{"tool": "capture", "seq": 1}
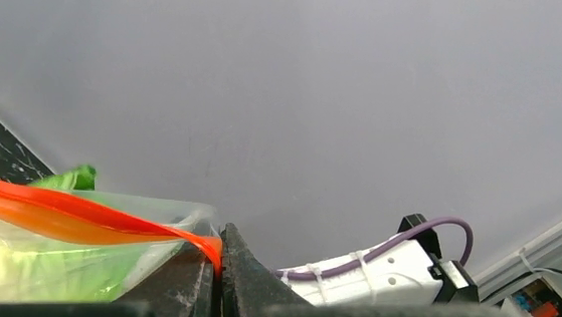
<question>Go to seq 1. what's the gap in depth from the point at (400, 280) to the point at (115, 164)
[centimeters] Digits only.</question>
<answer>32.3</answer>
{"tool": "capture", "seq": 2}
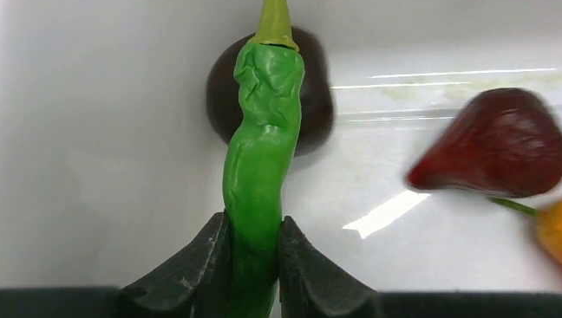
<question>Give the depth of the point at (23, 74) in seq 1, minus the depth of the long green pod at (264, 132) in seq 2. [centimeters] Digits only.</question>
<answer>58.6</answer>
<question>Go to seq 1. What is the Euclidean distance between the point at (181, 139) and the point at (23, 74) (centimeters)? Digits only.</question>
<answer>30.2</answer>
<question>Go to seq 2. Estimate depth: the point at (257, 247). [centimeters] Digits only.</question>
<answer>12.4</answer>
